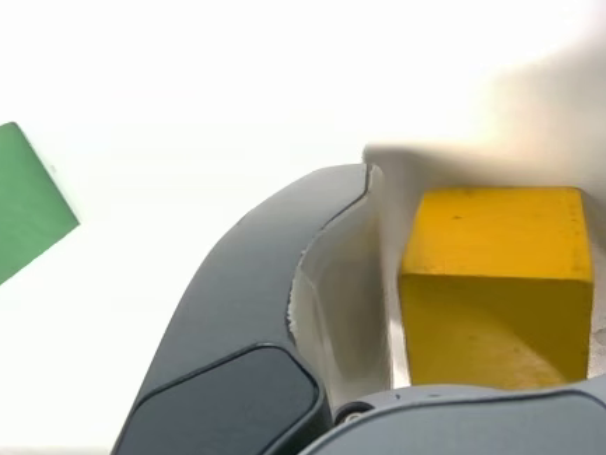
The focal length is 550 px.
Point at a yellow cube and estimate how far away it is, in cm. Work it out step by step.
Position in the image: (497, 283)
Endpoints: (399, 288), (592, 288)
Span in the image = 592 - 399 = 193 px
Actual span ~ 3.8 cm
Distance from the camera = focal length * actual span / span in the image = 550 * 3.8 / 193 = 10.8 cm
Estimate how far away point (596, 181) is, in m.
0.14
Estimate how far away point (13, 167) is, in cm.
16.9
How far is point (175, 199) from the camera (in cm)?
17.2
